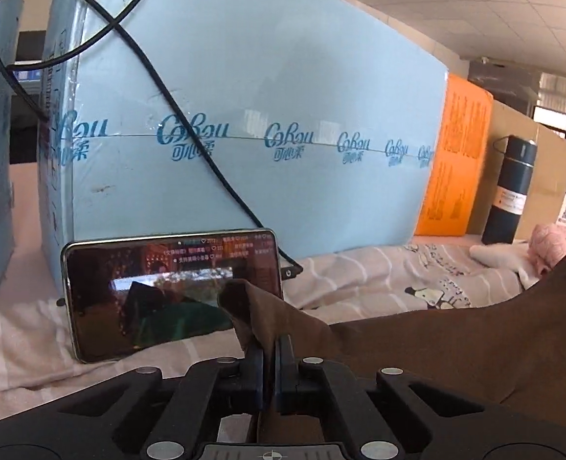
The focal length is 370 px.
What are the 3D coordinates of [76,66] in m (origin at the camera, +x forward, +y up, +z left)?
(0.168, 0.095, 0.115)

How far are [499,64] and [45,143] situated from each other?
6.801 metres

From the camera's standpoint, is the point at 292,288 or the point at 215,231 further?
the point at 292,288

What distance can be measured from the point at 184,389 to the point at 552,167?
0.982m

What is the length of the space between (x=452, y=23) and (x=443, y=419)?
5.467 meters

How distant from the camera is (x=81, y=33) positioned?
0.163m

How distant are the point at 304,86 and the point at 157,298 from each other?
0.658ft

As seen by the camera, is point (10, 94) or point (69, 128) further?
point (10, 94)

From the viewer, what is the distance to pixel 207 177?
255 millimetres

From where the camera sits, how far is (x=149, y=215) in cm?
23.4

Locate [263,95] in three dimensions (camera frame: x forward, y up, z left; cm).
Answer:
(26.3, 10.2, 1.4)

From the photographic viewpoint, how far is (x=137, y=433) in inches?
2.64

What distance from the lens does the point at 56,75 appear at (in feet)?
0.630

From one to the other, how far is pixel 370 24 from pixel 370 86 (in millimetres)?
66

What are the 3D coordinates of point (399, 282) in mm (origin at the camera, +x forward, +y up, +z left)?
(366, -54, -122)

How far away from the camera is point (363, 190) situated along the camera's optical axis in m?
0.391

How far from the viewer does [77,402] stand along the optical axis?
0.229ft

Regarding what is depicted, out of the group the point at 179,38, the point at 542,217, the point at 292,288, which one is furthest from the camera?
the point at 542,217

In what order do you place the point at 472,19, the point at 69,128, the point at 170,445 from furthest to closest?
the point at 472,19, the point at 69,128, the point at 170,445

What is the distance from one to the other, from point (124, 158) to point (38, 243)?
0.231 metres

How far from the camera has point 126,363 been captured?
191 millimetres

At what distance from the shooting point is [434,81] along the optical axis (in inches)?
17.16
